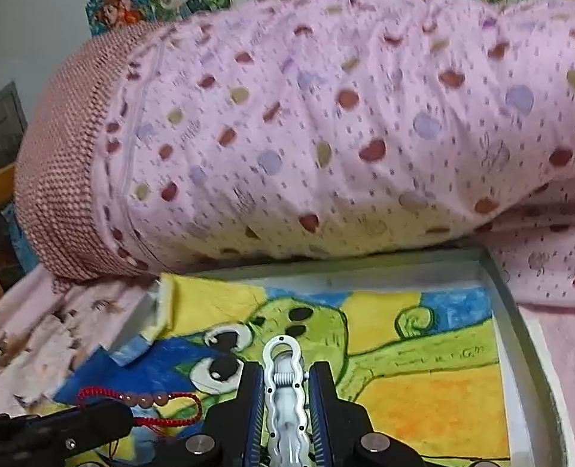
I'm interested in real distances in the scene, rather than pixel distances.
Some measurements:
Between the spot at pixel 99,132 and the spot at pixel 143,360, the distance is 26.9 centimeters.
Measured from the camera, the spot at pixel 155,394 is 28.4 centimeters away.
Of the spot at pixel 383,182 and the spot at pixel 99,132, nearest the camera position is the spot at pixel 383,182.
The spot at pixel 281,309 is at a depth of 35.3 centimeters.
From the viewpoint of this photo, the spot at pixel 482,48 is 21.3 centimeters away.
